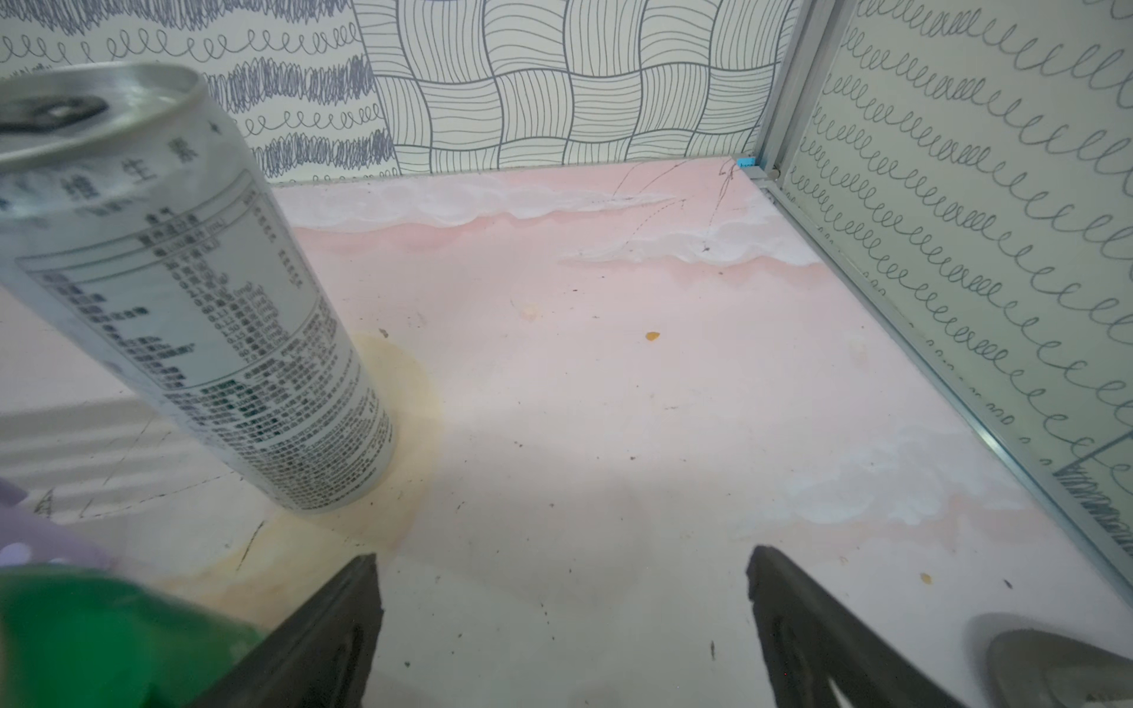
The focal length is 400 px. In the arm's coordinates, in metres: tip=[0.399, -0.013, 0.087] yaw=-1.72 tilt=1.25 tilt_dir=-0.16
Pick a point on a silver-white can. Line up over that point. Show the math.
Silver-white can: at (151, 254)
Where the gripper would land: (561, 641)
Error right in the picture ≈ -0.089 m
Error up in the picture ≈ 0.041 m
Picture right, in the arm's axes = (cos(yaw), sin(yaw)) = (cos(-1.72), sin(-1.72)) = (-0.149, -0.989)
Picture up, in the arm's axes = (-sin(yaw), cos(yaw)) = (0.989, -0.149)
Move = error right * picture right + error up * picture up = -0.089 * (-0.149, -0.989) + 0.041 * (0.989, -0.149) = (0.054, 0.082) m
Goal = tip + move = (0.399, -0.013) + (0.054, 0.082) = (0.453, 0.069) m
Length of the move = sqrt(0.054^2 + 0.082^2) = 0.098 m
Lined up before the move (within 0.02 m)? 0.098 >= 0.02, so no
